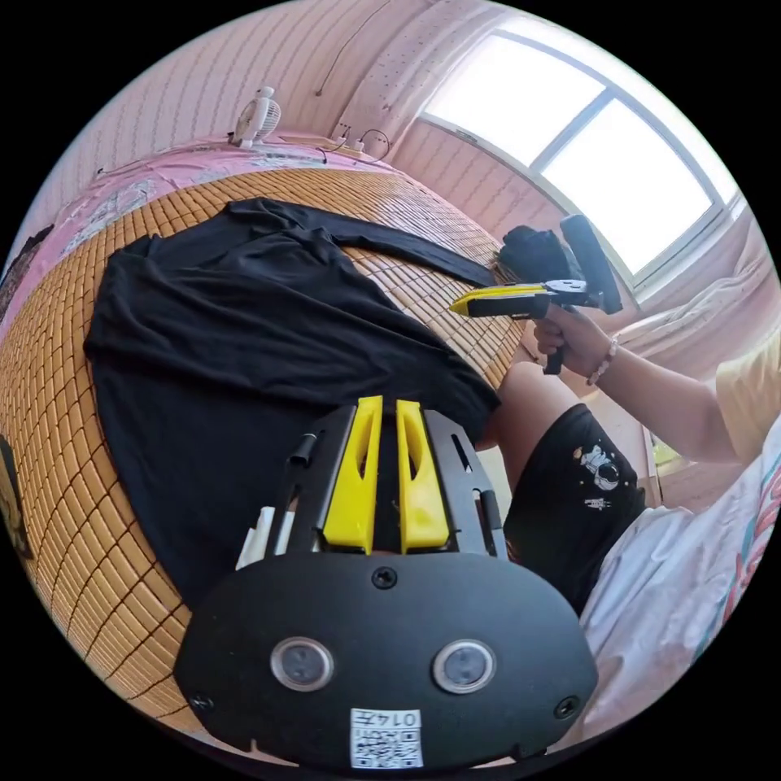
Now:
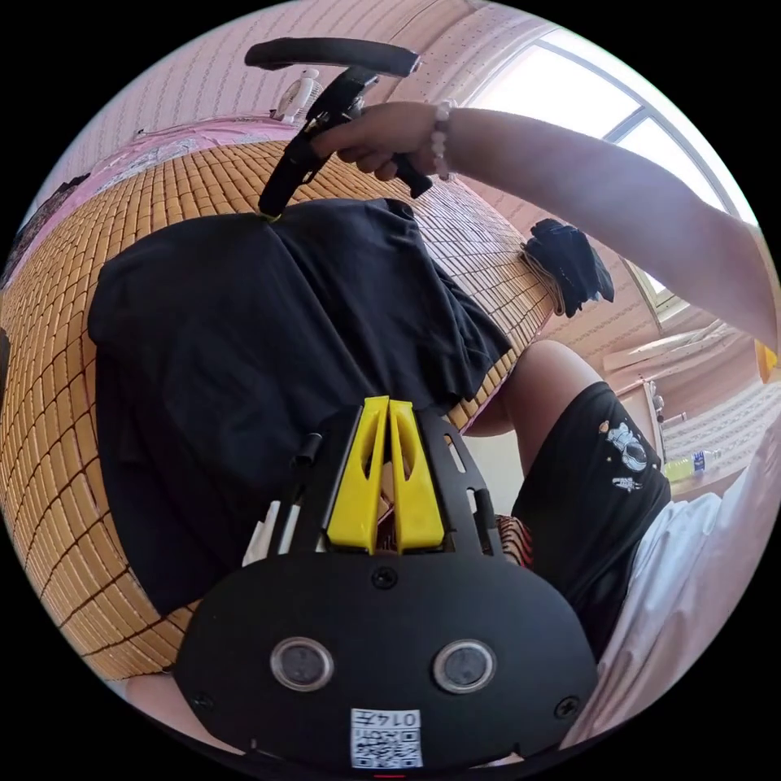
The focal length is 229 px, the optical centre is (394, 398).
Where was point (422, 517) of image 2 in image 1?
moved
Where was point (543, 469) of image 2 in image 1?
[527, 488]
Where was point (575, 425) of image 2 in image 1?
[554, 449]
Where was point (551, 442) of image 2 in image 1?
[532, 465]
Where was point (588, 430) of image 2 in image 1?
[565, 453]
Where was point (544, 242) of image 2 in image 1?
[517, 252]
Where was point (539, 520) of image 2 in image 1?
[527, 533]
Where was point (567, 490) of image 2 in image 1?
[548, 508]
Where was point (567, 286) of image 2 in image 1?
hidden
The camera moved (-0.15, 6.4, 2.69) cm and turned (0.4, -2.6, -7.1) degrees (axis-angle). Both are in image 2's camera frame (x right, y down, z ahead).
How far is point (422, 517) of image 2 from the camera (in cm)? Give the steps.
Match in image 1: it moved, so can't triangulate
Depth by eye ≈ 6.6 cm
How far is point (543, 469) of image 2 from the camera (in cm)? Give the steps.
Match in image 1: (527, 488)
Lens distortion: too large to triangulate
Depth by eye ≈ 23.4 cm
